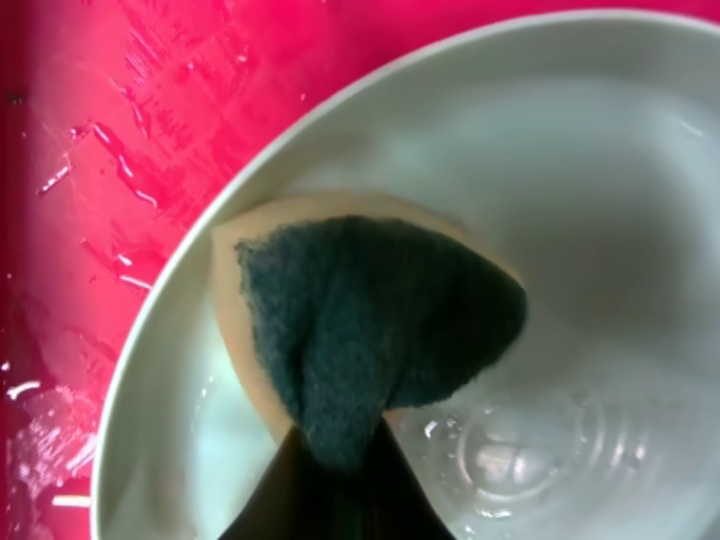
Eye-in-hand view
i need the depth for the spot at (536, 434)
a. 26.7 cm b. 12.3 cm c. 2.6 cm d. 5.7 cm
b. 12.3 cm
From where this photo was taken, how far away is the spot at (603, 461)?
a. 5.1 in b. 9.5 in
a. 5.1 in
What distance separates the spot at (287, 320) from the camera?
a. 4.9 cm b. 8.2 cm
b. 8.2 cm
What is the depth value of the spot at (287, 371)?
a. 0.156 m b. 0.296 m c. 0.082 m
c. 0.082 m
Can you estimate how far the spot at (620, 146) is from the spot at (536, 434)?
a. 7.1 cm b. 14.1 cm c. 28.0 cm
a. 7.1 cm
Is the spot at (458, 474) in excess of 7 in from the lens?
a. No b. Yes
a. No
